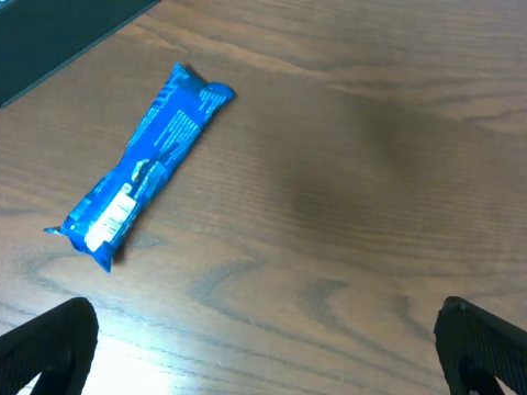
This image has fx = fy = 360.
Input: I need to center on the blue packet at (188, 102). Shift left or right?
Output: Easy: left.
Input: What forward advance puts the fingertips level with the blue packet at (188, 102)?
Output: Something like 22 centimetres.
Input: Self-check: in my camera frame, up or down to aim at the blue packet at (188, 102)?
Output: Nudge it up.
